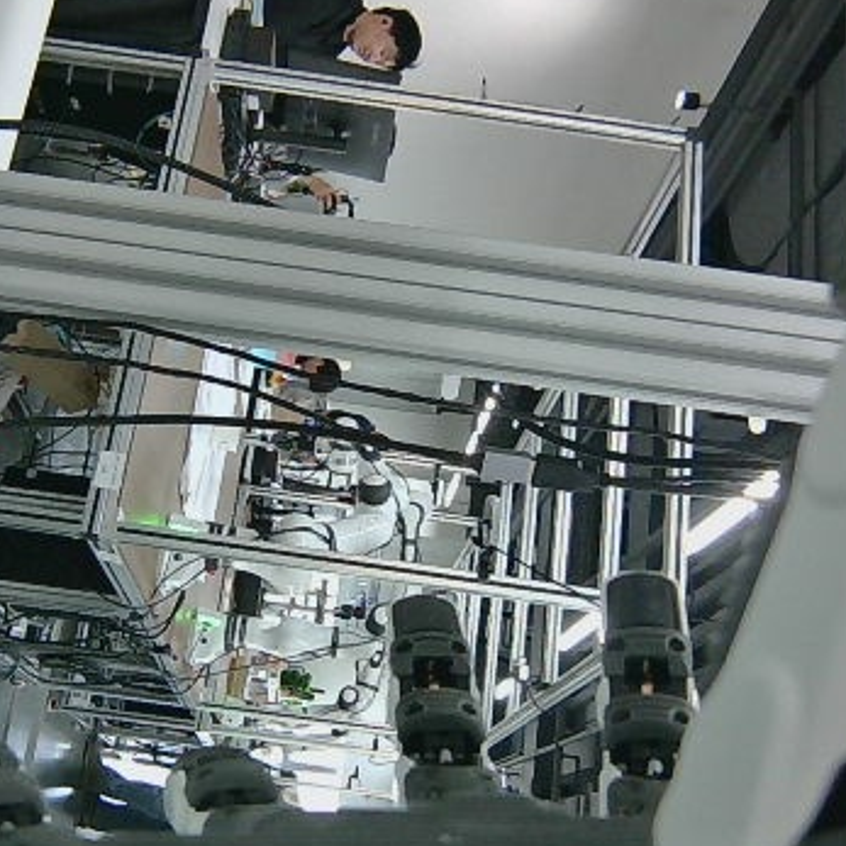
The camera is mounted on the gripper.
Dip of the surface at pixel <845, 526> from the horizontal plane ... 27 degrees
